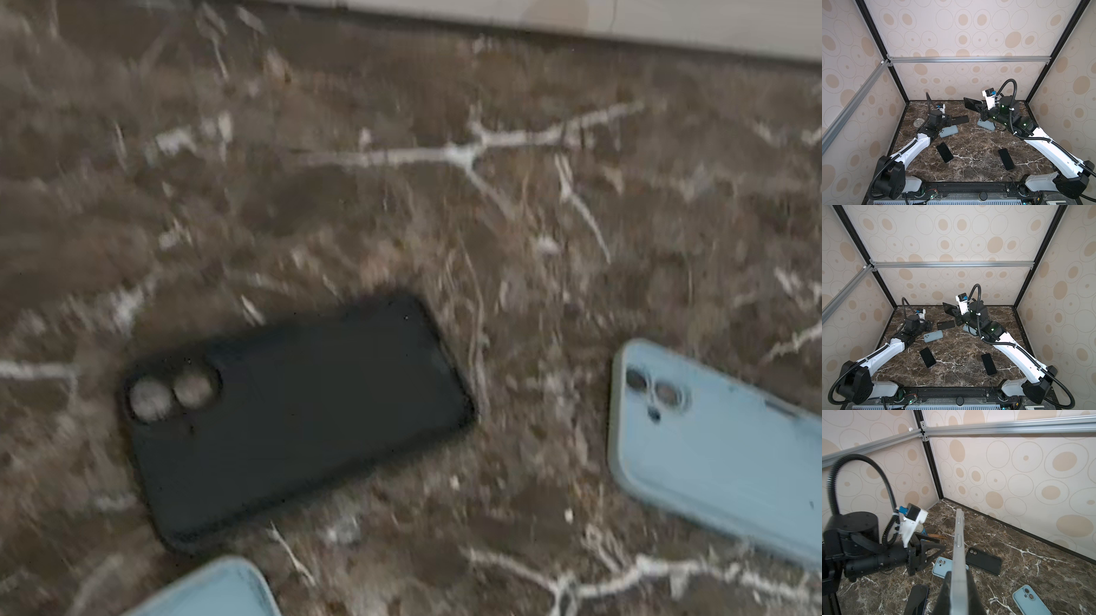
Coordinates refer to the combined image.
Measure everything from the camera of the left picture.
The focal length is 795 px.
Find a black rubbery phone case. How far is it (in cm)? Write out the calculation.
Position in the image: (292, 411)
Edge pixels: (131, 474), (440, 332)
Apparent size = sqrt((440 - 131)^2 + (474 - 332)^2) = 340 px
Actual size: about 15.1 cm
Distance = focal length * actual size / apparent size = 795 * 15.1 / 340 = 35.3 cm
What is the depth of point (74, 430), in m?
0.304
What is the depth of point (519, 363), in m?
0.386
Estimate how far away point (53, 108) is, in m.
0.380
